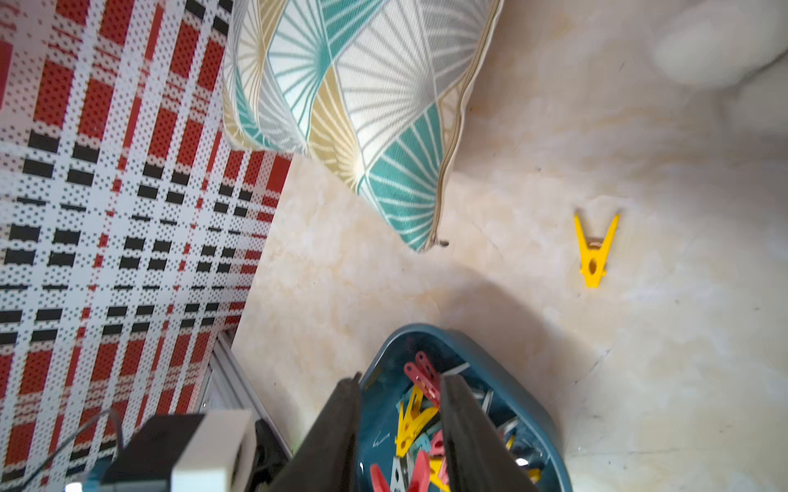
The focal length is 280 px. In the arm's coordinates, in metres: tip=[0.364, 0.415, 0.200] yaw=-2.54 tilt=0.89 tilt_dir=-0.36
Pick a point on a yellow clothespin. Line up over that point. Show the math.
Yellow clothespin: at (592, 251)
Going straight down, the gripper lands at: (525, 348)
Offset right in the picture: about 0.057 m
Offset up in the picture: about 0.072 m
Picture right, in the arm's axes = (cos(yaw), sin(yaw)) = (cos(-2.54), sin(-2.54)) = (-0.824, -0.566)
Picture up, in the arm's axes = (-sin(yaw), cos(yaw)) = (0.566, -0.824)
Move = offset right * picture right + offset up * picture up = 0.057 * (-0.824, -0.566) + 0.072 * (0.566, -0.824) = (-0.006, -0.092) m
Goal = tip + move = (0.364, 0.415) + (-0.006, -0.092) = (0.358, 0.323) m
Length of the move = sqrt((-0.006)^2 + (-0.092)^2) = 0.092 m
Lined up already (within 0.02 m)? 0.092 >= 0.02, so no
